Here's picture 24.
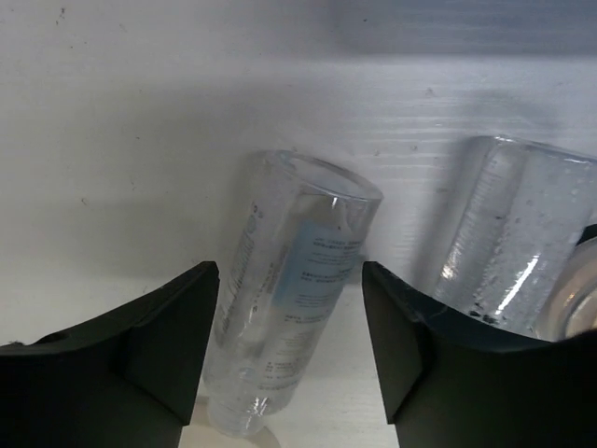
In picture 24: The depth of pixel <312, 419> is 18.8 cm.
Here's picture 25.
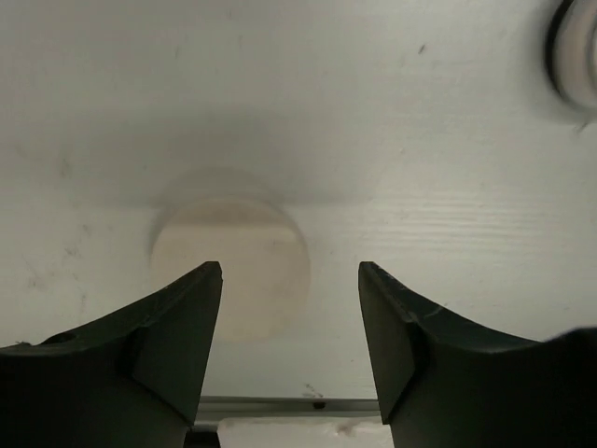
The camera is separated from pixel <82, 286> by 21.5 cm.
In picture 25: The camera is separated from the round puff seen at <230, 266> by 20.6 cm.
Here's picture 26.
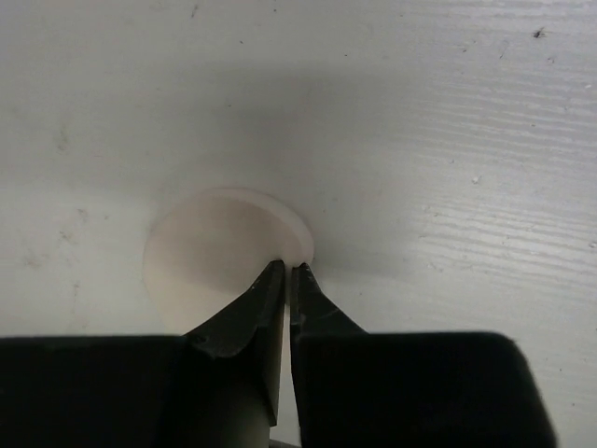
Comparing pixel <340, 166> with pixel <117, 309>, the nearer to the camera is pixel <340, 166>.
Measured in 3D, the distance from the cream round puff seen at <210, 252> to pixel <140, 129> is 5.9 cm.
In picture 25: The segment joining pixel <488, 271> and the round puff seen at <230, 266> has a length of 14.4 cm.
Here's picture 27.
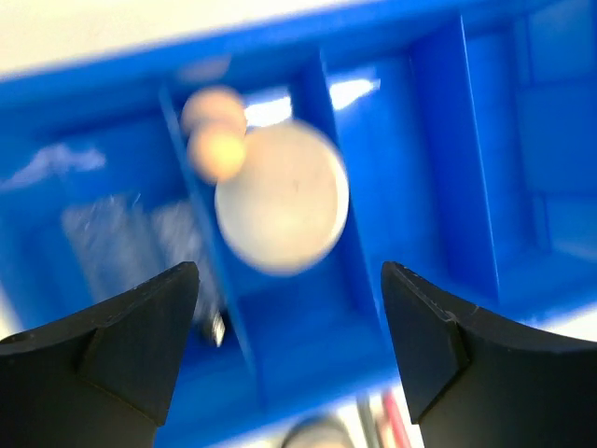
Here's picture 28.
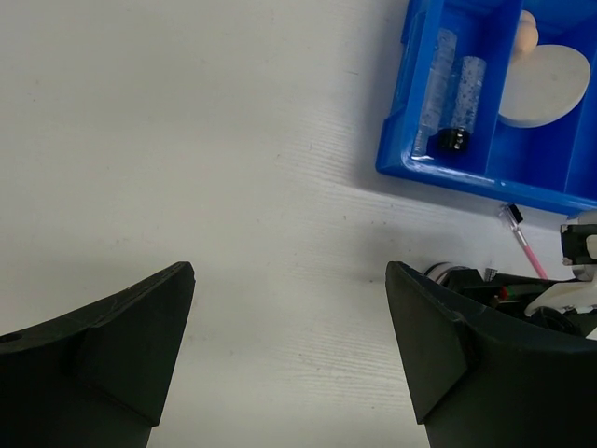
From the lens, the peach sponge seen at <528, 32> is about 33.5 cm away.
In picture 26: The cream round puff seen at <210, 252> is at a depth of 15.6 cm.
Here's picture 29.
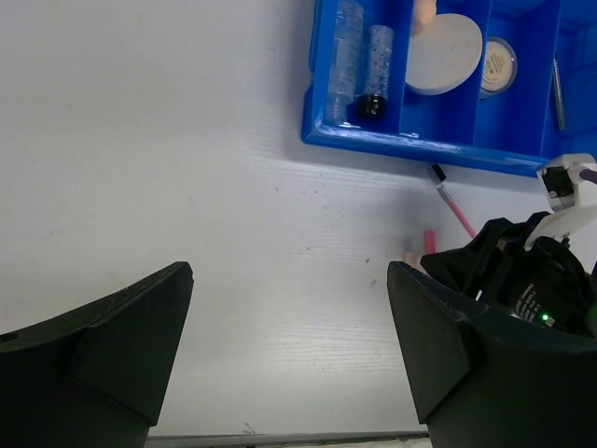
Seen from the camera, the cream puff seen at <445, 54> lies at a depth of 36.9 cm.
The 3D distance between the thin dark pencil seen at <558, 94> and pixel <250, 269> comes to 42.7 cm.
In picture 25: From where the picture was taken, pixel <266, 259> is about 20.4 cm away.
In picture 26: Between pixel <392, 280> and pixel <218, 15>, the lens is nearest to pixel <218, 15>.
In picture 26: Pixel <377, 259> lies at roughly 15.0 cm from the camera.
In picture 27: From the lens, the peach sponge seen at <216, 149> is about 19.3 cm away.
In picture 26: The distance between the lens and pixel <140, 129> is 15.0 cm.
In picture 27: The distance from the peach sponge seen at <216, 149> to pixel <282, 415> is 14.7 cm.
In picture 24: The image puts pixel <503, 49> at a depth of 12.0 cm.
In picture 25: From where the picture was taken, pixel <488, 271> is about 20.2 cm away.
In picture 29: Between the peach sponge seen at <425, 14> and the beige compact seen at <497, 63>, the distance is 10.5 cm.
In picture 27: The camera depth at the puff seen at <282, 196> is 21.0 cm.
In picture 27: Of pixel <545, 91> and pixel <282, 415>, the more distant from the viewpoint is pixel <545, 91>.
